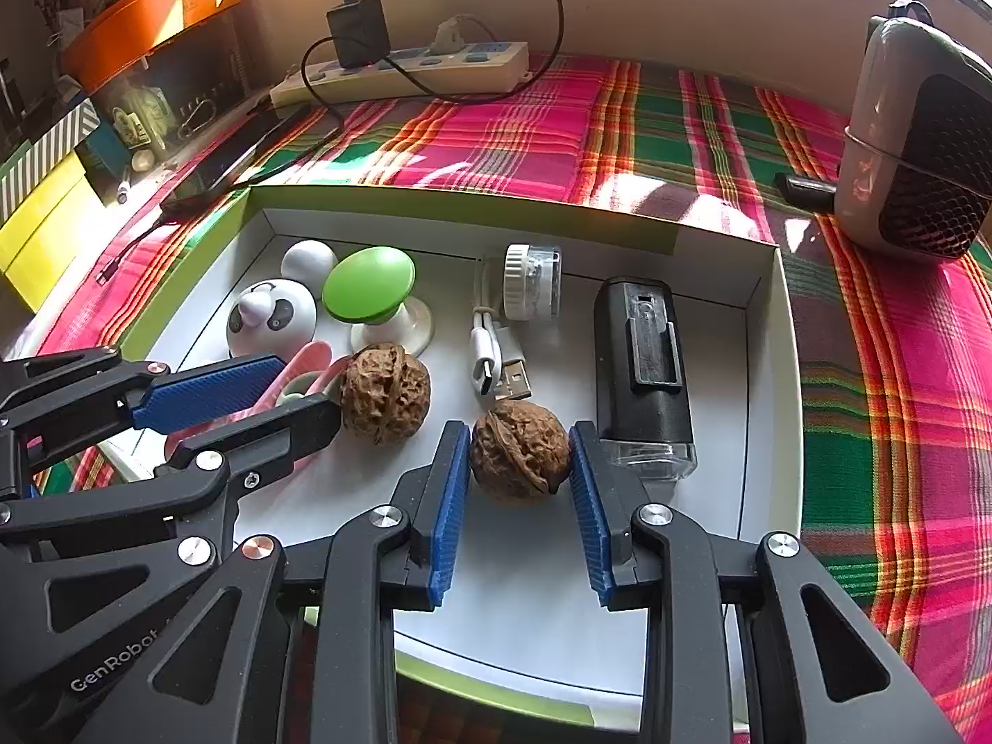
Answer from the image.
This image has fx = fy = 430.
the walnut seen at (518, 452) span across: 3 cm
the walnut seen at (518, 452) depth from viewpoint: 10 cm
